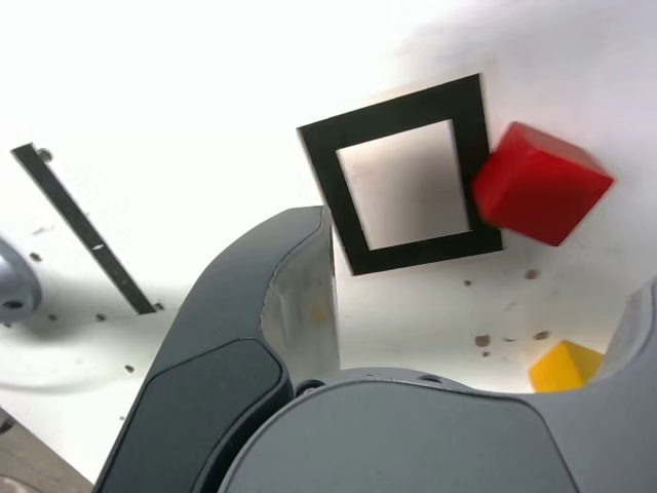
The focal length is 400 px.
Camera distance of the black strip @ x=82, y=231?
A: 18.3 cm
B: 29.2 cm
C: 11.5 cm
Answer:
B
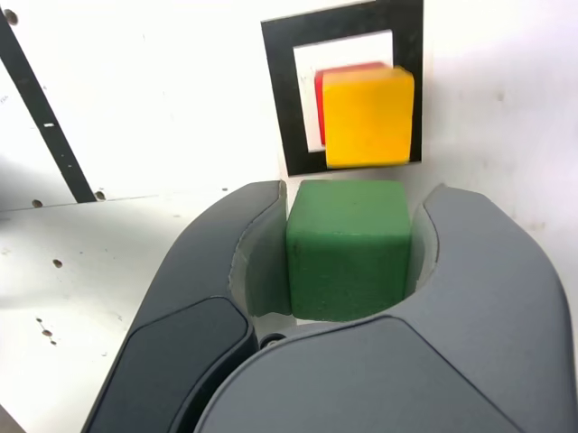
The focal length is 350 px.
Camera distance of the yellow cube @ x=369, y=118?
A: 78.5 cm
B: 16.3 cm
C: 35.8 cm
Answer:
B
